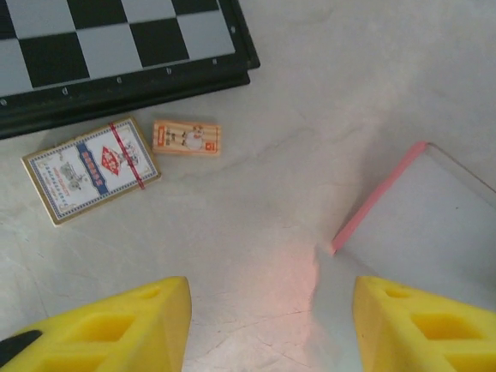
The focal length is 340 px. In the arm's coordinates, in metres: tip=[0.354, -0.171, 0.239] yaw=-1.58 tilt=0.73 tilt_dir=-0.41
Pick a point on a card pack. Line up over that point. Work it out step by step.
Card pack: pixel (90, 168)
Where the gripper would land: (189, 257)
Error right in the picture ~ -0.083 m
Error up in the picture ~ 0.071 m
Picture right, in the arm's axes = (cos(yaw), sin(yaw)) = (cos(-1.58), sin(-1.58)) = (-0.009, -1.000)
Picture up, in the arm's axes = (-sin(yaw), cos(yaw)) = (1.000, -0.009)
Move = error right * picture right + error up * picture up = -0.083 * (-0.009, -1.000) + 0.071 * (1.000, -0.009) = (0.072, 0.082) m
Goal = tip + move = (0.354, -0.171) + (0.072, 0.082) = (0.426, -0.089) m
Distance to move = sqrt(0.072**2 + 0.082**2) = 0.109 m
Lined up to begin with (within 0.02 m)? 0.109 >= 0.02, so no
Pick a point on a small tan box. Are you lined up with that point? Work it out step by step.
Small tan box: pixel (187, 137)
Where the gripper would land: (189, 257)
Error right in the picture ~ -0.008 m
Error up in the picture ~ 0.104 m
Picture right, in the arm's axes = (cos(yaw), sin(yaw)) = (cos(-1.58), sin(-1.58)) = (-0.009, -1.000)
Picture up, in the arm's axes = (-sin(yaw), cos(yaw)) = (1.000, -0.009)
Move = error right * picture right + error up * picture up = -0.008 * (-0.009, -1.000) + 0.104 * (1.000, -0.009) = (0.104, 0.007) m
Goal = tip + move = (0.354, -0.171) + (0.104, 0.007) = (0.458, -0.164) m
Distance to move = sqrt(0.104**2 + 0.007**2) = 0.104 m
Lined up (within 0.02 m)? 0.104 >= 0.02, so no
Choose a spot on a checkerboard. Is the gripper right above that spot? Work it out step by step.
Checkerboard: pixel (111, 29)
Where the gripper would land: (189, 257)
Error right in the picture ~ -0.074 m
Error up in the picture ~ 0.180 m
Picture right, in the arm's axes = (cos(yaw), sin(yaw)) = (cos(-1.58), sin(-1.58)) = (-0.009, -1.000)
Picture up, in the arm's axes = (-sin(yaw), cos(yaw)) = (1.000, -0.009)
Move = error right * picture right + error up * picture up = -0.074 * (-0.009, -1.000) + 0.180 * (1.000, -0.009) = (0.181, 0.072) m
Goal = tip + move = (0.354, -0.171) + (0.181, 0.072) = (0.535, -0.099) m
Distance to move = sqrt(0.181**2 + 0.072**2) = 0.195 m
Lined up (within 0.02 m)? 0.195 >= 0.02, so no
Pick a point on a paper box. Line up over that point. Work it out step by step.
Paper box: pixel (437, 218)
Where the gripper would land: (189, 257)
Error right in the picture ~ 0.275 m
Error up in the picture ~ 0.037 m
Picture right, in the arm's axes = (cos(yaw), sin(yaw)) = (cos(-1.58), sin(-1.58)) = (-0.009, -1.000)
Picture up, in the arm's axes = (-sin(yaw), cos(yaw)) = (1.000, -0.009)
Move = error right * picture right + error up * picture up = 0.275 * (-0.009, -1.000) + 0.037 * (1.000, -0.009) = (0.035, -0.275) m
Goal = tip + move = (0.354, -0.171) + (0.035, -0.275) = (0.389, -0.446) m
Distance to move = sqrt(0.035**2 + (-0.275)**2) = 0.277 m
Lined up to begin with (within 0.02 m)? 0.277 >= 0.02, so no
